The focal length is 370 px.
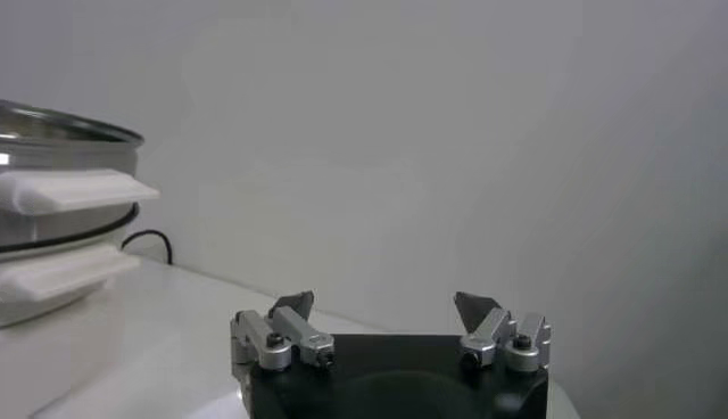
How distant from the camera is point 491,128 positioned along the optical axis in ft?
1.569

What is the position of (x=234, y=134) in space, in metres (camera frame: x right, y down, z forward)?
(-0.204, -0.116, 0.569)

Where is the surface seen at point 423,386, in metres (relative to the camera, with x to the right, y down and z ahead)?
(0.020, 0.064, 0.135)

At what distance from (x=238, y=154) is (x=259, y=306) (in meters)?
0.232

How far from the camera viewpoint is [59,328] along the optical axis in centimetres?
28.5

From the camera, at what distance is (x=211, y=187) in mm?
583

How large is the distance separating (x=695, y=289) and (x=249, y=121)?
25.17 inches

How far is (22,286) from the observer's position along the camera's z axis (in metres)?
0.223

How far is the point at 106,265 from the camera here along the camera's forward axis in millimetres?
275

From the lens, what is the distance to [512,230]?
1.617 ft

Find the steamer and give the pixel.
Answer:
(51, 216)

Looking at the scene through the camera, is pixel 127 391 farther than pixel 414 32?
No

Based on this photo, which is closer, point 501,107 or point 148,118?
point 501,107

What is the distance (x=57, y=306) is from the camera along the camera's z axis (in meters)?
0.277

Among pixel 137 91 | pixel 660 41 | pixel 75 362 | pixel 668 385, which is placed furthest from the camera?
pixel 137 91

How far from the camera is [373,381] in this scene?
5.41 inches

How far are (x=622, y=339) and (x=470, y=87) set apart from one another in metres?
0.388

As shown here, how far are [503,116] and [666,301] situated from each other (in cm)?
31.2
